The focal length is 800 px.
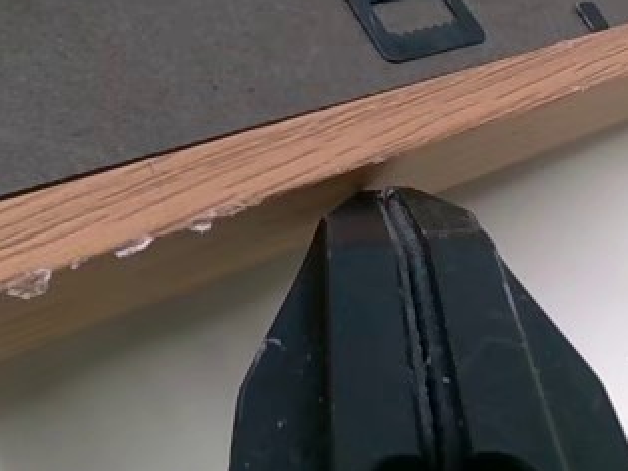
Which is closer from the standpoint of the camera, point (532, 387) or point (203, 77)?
point (532, 387)

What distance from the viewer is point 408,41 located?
123 millimetres

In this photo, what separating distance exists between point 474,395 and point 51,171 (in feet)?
0.166

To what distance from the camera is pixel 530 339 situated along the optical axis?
6.8 cm

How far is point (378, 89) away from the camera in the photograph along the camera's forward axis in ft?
0.371

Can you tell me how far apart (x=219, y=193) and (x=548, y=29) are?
0.077 meters

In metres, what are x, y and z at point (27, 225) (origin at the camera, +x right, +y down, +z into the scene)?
(-0.028, -0.001, 0.078)

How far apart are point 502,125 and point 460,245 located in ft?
0.143

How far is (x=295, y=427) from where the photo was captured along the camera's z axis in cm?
6.3

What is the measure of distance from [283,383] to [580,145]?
0.113 meters

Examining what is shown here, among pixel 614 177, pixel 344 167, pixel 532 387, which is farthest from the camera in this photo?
pixel 614 177

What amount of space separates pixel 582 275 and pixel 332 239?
0.270 ft

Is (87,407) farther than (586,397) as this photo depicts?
Yes

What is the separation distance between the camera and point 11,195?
0.082 meters

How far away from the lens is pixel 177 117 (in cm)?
9.4

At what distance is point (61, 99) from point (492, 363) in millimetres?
57

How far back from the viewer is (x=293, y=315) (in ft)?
0.237

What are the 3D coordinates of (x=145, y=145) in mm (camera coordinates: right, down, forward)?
(-19, -10, 90)

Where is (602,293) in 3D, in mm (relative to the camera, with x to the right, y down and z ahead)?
(52, 10, 144)

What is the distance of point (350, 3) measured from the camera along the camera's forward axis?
0.402ft

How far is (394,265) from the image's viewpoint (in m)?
0.075

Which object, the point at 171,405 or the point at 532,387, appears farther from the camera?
the point at 171,405

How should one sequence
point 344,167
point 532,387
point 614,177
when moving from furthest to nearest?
point 614,177, point 344,167, point 532,387
